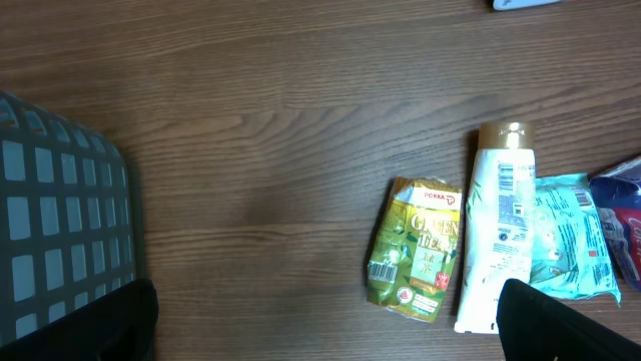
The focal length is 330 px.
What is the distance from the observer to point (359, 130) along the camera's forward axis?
0.357 meters

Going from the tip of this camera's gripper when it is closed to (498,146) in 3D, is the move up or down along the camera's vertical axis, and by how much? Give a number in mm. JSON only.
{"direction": "up", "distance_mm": 67}

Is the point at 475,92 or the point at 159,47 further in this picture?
the point at 159,47

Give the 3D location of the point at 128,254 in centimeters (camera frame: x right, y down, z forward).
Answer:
(-18.6, 6.9, 31.1)

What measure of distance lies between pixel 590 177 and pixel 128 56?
0.530 meters

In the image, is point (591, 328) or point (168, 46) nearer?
point (591, 328)

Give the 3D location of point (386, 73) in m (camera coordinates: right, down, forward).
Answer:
(0.071, -0.119, 0.359)

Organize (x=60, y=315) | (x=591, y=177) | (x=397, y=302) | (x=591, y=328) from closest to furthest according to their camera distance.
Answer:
(x=591, y=328)
(x=60, y=315)
(x=397, y=302)
(x=591, y=177)

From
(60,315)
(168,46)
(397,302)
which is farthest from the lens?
(168,46)

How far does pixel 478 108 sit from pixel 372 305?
24.1 cm

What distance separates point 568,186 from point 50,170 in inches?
17.85

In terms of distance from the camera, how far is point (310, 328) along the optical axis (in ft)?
1.146

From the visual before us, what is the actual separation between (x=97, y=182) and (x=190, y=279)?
0.471 ft

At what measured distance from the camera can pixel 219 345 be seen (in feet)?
1.160

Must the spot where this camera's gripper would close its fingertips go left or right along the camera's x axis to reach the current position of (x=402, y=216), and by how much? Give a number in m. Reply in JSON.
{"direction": "right", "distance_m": 0.077}

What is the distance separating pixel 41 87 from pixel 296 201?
1.091 feet

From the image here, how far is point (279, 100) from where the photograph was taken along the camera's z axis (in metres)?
0.364

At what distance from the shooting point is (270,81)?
0.366m

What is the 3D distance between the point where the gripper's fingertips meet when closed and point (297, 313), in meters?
0.278

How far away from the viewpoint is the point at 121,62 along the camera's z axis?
37.7cm

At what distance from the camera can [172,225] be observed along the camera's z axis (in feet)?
1.191

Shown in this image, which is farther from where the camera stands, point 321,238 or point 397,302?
point 321,238

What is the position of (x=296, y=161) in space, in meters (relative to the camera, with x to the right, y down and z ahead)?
(-0.027, -0.022, 0.359)

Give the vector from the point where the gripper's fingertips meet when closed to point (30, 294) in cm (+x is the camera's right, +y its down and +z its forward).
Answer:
(-17.8, 3.5, 10.3)

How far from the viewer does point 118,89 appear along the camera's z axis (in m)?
0.375

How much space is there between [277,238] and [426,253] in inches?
6.09

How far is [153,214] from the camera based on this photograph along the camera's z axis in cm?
36.5
